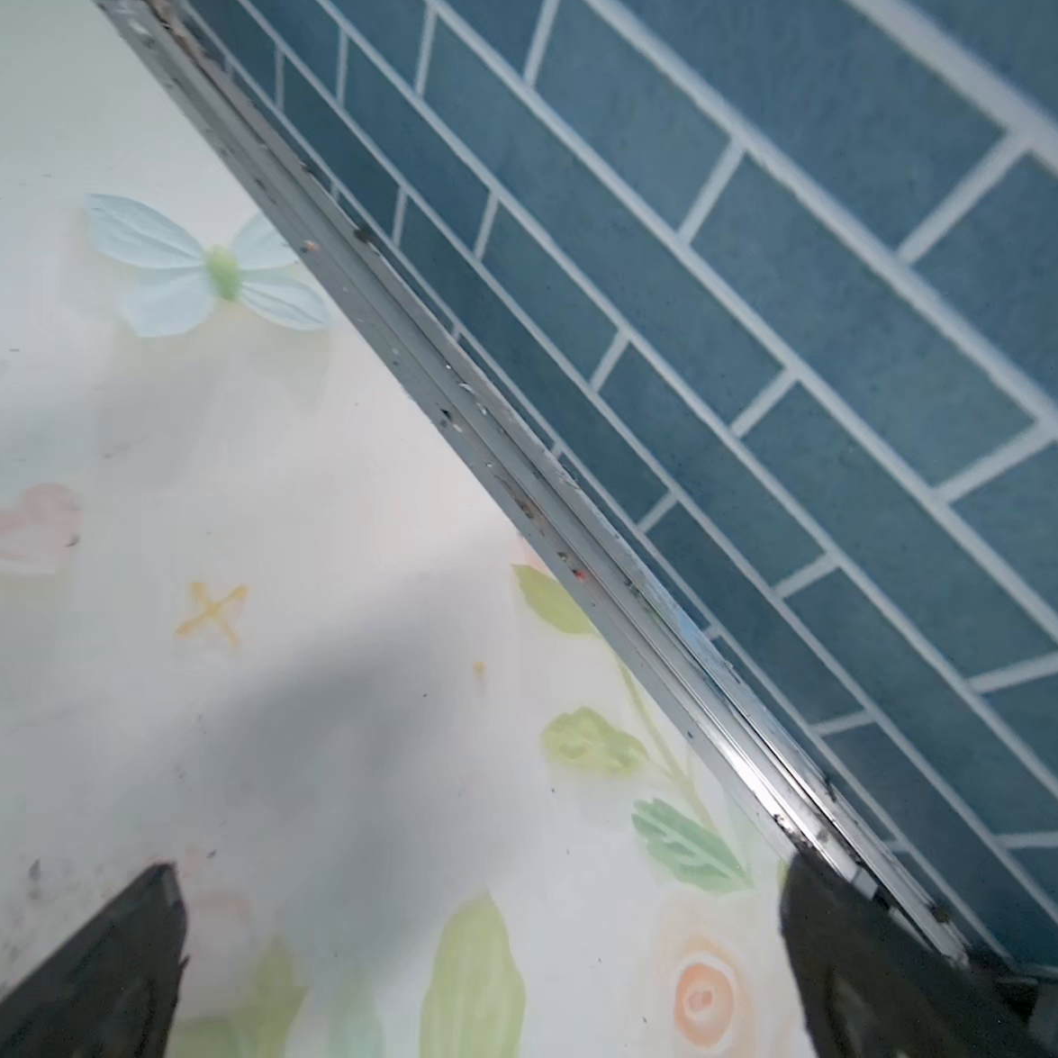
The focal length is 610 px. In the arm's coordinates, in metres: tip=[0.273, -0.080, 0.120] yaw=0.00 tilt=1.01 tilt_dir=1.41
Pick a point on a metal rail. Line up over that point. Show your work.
Metal rail: pixel (528, 501)
Going straight down, the gripper lands at: (371, 891)
Gap right in the image ≈ 0.063 m
Gap up in the image ≈ 0.153 m
Image right, in the arm's axes = (cos(yaw), sin(yaw)) = (cos(0.00), sin(0.00)) = (1.000, 0.000)
Image up, in the arm's axes = (-sin(yaw), cos(yaw)) = (0.000, 1.000)
Move = gap right · image right + gap up · image up = 0.063 · (1.000, 0.000) + 0.153 · (0.000, 1.000) = (0.063, 0.153) m
New position = tip + move = (0.273, -0.080) + (0.063, 0.153) = (0.336, 0.073) m
Length of the move = √(0.063² + 0.153²) = 0.165 m
Lined up to begin with (within 0.02 m)? 0.165 ≥ 0.02, so no
